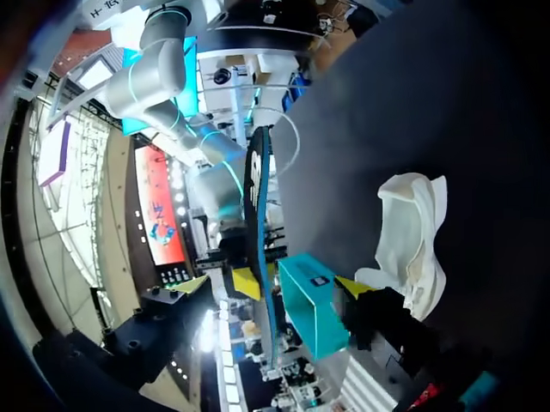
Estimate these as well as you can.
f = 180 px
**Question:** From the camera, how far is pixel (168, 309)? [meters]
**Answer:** Maybe 0.065 meters.

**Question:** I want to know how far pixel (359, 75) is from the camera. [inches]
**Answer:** Roughly 11.4 inches from the viewpoint.

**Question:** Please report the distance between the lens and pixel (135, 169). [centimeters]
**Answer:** Looks like 515.3 centimeters.

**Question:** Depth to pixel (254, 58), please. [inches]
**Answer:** 58.5 inches.

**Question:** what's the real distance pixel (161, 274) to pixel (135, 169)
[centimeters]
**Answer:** About 432.9 centimeters, straight-line.

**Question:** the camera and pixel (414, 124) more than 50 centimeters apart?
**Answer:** no

